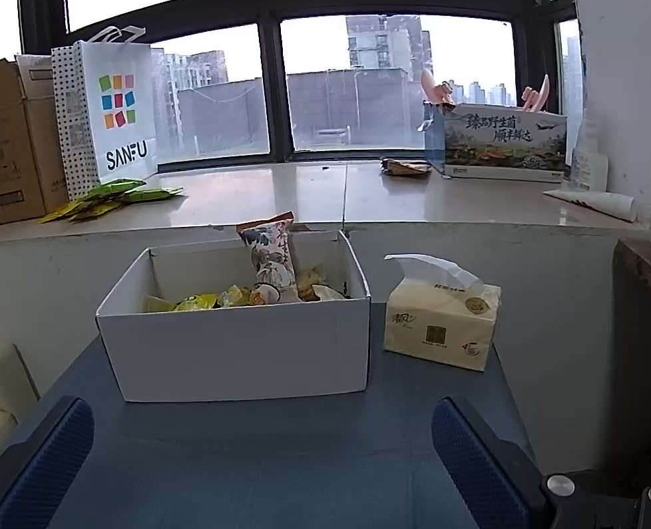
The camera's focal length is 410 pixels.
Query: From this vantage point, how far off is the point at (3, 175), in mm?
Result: 716
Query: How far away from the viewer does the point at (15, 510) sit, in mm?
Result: 54
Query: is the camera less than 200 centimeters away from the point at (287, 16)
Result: Yes.
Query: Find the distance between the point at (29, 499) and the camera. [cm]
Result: 6.1
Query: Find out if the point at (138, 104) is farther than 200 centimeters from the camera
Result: No.
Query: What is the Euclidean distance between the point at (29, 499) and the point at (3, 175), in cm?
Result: 97.5
